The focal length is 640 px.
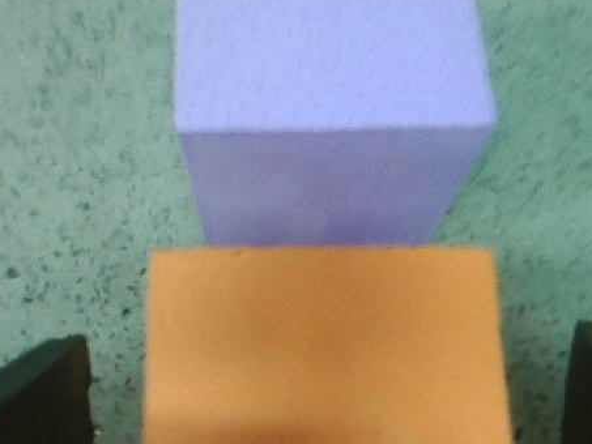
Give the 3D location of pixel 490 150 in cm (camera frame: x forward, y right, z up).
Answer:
(18.8, 5.8, 2.1)

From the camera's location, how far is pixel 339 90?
0.401 feet

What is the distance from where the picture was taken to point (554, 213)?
0.18 m

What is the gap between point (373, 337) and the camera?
0.345 feet

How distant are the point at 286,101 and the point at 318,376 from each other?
5.1 cm

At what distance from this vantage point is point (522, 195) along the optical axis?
0.598 feet

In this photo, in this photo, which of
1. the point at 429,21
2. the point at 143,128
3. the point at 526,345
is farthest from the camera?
the point at 143,128

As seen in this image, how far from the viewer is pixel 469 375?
102mm

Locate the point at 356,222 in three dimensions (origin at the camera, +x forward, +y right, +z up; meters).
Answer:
(0.156, 0.015, 0.000)

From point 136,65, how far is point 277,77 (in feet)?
0.29

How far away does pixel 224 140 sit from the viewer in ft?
0.40

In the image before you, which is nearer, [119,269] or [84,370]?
[84,370]

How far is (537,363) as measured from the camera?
163mm

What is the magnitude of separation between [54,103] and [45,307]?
61mm

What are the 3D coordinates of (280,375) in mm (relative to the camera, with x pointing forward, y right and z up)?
(102, -2, -25)

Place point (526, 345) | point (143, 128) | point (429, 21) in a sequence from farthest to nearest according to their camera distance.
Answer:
1. point (143, 128)
2. point (526, 345)
3. point (429, 21)

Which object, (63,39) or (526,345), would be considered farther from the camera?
(63,39)

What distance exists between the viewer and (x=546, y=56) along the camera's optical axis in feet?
0.66

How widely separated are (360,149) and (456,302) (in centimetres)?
3.6

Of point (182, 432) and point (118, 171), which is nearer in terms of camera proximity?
point (182, 432)

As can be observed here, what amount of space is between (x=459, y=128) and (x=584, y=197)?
0.269ft

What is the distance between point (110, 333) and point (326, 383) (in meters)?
0.08

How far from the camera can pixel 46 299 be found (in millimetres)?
167
